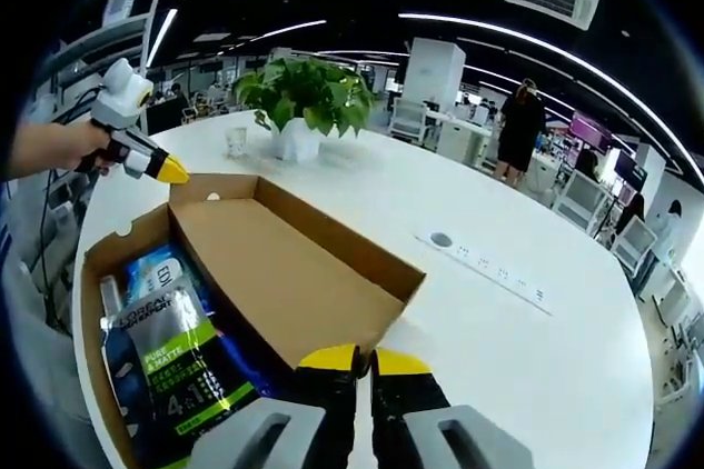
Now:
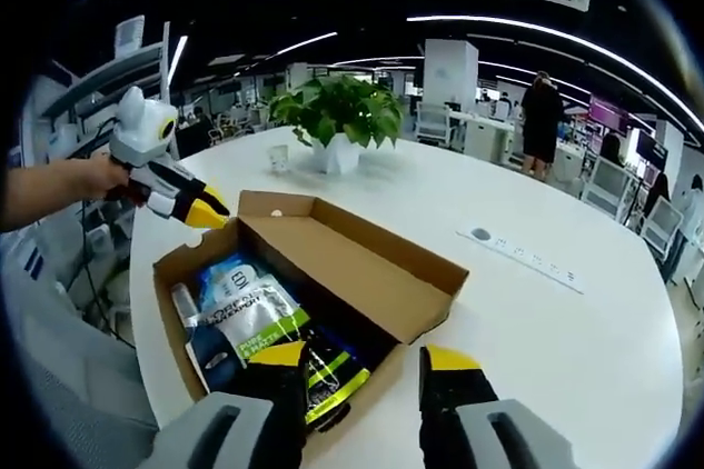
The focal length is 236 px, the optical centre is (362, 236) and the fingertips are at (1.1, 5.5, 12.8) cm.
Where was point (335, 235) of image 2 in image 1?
[278, 222]
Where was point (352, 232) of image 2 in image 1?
[297, 221]
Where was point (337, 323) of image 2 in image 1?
[247, 342]
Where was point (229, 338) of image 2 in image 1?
[137, 347]
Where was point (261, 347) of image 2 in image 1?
[164, 362]
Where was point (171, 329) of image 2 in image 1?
[88, 329]
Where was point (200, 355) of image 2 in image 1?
[112, 362]
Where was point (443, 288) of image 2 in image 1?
[394, 292]
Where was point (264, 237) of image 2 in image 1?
[184, 230]
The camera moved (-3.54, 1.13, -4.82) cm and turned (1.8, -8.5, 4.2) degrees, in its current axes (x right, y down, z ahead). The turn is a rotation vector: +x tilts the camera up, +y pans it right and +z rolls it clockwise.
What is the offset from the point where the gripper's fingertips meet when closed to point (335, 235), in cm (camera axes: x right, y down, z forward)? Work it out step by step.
Same point in image 1: (278, 222)
Lens distortion: too large to triangulate
Estimated depth ≈ 38.1 cm
Right of the camera = (x - centre x) · depth / focal length = (335 - 362) · 38.1 / 236 = -4.4 cm
Down from the camera = (y - centre y) · depth / focal length = (235 - 236) · 38.1 / 236 = -0.2 cm
From the fingertips = (right, down, depth) - fingertips = (-4.4, -0.2, 38.1) - (1.1, 5.5, 12.8) = (-5.5, -5.7, 25.3) cm
Is that point where the fingertips would close? no
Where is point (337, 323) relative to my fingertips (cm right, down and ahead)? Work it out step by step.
Same point in image 1: (247, 342)
Lens distortion: too large to triangulate
Estimated depth ≈ 20.8 cm
Right of the camera ≈ -2.3 cm
Down from the camera ≈ 8.2 cm
From the fingertips = (right, down, depth) - fingertips = (-2.3, 8.2, 20.8) - (1.1, 5.5, 12.8) = (-3.4, 2.7, 8.0) cm
Is that point where the fingertips would close? no
